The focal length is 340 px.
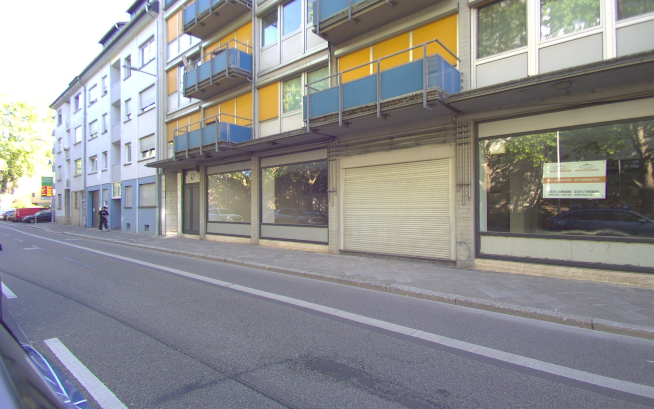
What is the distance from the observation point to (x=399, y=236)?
913cm

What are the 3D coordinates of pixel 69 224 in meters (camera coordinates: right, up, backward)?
(-25.44, -2.03, -34.23)

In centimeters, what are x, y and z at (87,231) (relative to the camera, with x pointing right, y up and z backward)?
(-1832, -213, -2650)

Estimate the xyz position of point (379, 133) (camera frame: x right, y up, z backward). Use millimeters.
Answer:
(1607, 1891, -9418)

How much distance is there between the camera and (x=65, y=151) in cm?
3354

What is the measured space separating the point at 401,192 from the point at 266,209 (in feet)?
19.9

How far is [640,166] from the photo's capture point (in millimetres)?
12897

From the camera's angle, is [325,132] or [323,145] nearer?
[325,132]

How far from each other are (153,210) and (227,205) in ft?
18.7

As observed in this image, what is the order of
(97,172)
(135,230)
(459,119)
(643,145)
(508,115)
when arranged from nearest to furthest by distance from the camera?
(508,115) < (459,119) < (643,145) < (135,230) < (97,172)

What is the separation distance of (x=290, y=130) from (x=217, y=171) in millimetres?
4912

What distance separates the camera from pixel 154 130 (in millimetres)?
19326

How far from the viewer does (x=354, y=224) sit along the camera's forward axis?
33.2 feet

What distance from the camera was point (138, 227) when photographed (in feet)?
68.8

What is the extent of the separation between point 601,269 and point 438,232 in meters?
3.17

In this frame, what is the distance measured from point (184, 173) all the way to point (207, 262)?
26.8ft

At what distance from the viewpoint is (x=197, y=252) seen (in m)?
12.3

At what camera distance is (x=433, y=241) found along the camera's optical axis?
850 centimetres

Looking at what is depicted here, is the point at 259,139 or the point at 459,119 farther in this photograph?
the point at 259,139

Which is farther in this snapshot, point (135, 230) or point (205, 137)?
point (135, 230)

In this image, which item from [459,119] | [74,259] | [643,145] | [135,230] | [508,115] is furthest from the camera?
[135,230]

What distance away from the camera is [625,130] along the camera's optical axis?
695 centimetres

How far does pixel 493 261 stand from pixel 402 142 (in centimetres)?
361
